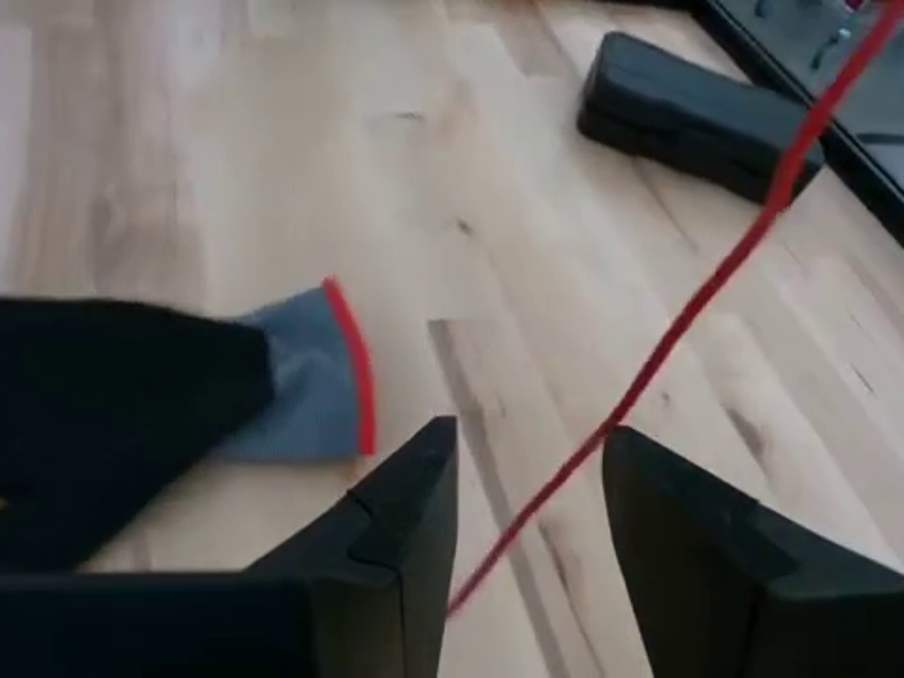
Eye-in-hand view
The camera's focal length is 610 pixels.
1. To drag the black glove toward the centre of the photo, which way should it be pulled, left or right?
right
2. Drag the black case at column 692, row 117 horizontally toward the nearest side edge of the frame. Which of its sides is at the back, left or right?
left
